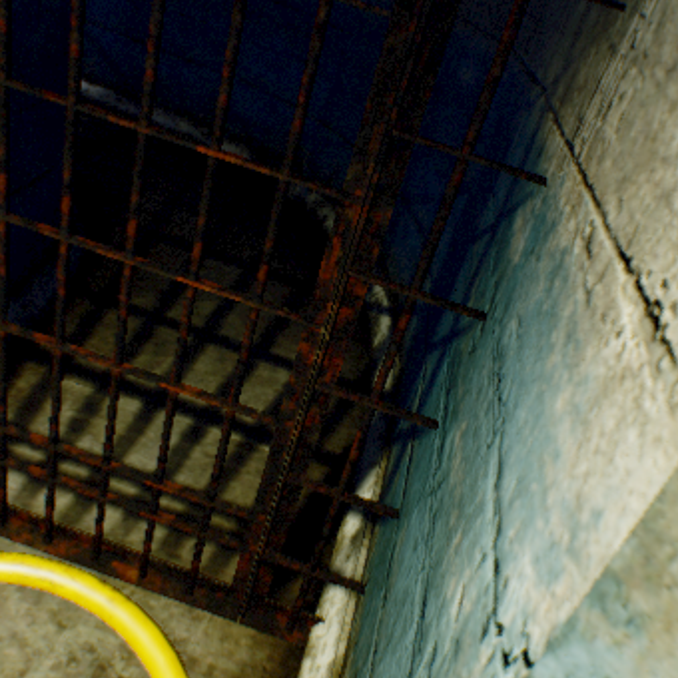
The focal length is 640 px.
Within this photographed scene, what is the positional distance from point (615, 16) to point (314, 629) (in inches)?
69.4

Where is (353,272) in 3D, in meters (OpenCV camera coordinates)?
(0.03, -0.14, 1.32)

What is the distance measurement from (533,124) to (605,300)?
107 centimetres

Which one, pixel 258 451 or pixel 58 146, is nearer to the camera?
pixel 258 451

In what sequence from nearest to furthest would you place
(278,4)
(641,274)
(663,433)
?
(663,433), (641,274), (278,4)

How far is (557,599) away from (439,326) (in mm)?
1644

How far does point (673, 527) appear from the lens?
412 mm

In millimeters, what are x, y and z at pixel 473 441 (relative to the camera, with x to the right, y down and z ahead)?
(220, 163, 1037)

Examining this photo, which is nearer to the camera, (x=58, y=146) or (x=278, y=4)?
(x=58, y=146)

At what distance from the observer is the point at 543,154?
128 cm

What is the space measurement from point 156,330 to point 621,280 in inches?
105

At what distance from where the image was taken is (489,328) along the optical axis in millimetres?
1232

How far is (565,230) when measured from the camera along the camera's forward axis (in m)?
0.89

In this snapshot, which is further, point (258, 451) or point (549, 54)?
point (258, 451)

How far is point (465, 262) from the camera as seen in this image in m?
2.03

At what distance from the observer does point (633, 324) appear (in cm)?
55

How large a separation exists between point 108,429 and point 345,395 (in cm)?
66

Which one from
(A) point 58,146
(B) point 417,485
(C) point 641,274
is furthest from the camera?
(A) point 58,146

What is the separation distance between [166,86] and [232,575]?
4.41m

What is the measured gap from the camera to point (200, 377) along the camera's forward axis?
283 centimetres

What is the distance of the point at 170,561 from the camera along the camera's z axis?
207 cm

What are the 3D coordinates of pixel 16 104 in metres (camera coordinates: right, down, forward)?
(-1.18, -0.87, 2.34)

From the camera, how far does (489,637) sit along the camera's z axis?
2.18 feet
